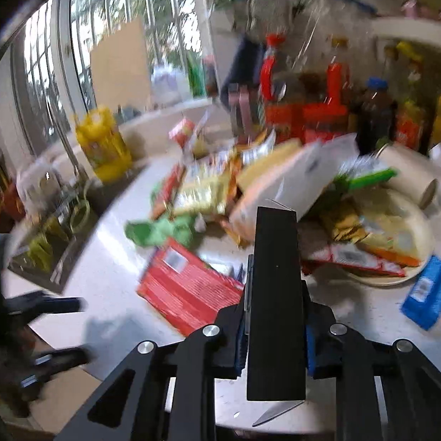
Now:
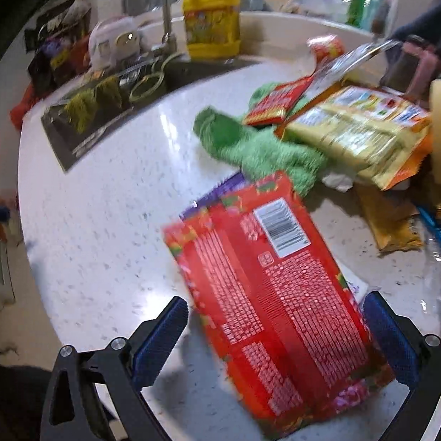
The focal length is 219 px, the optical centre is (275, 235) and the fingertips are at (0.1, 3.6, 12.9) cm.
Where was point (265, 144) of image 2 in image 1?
[162, 228]
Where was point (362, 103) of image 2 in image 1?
[198, 173]
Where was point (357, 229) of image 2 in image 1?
[225, 242]
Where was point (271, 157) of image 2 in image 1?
[167, 233]
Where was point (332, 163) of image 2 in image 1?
[195, 217]
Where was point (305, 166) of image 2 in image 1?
[183, 227]
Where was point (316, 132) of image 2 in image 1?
[181, 207]
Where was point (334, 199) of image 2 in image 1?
[209, 235]
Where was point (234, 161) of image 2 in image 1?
[152, 244]
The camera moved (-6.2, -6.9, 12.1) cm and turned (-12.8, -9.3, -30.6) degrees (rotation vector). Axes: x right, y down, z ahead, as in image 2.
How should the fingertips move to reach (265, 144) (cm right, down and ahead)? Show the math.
Same point in image 1: (162, 228)
Lens distortion: too large to triangulate
Depth by eye ≈ 15.5 cm
Right of the camera ≈ -0.8 cm
Down from the camera ≈ -6.9 cm
Offset = (right, down, depth) - fingertips = (-0.8, -6.9, 15.5) - (0.1, 3.6, 12.9) = (-0.9, -10.5, 2.6) cm
Is that point where the fingertips would close? no
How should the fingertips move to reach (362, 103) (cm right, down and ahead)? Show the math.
Same point in image 1: (198, 173)
Lens distortion: too large to triangulate
Depth by eye ≈ 13.7 cm
Right of the camera ≈ 6.7 cm
Down from the camera ≈ -10.2 cm
Offset = (right, down, depth) - fingertips = (6.7, -10.2, 13.7) - (0.1, 3.6, 12.9) = (6.6, -13.8, 0.8) cm
Is that point where the fingertips would close? no
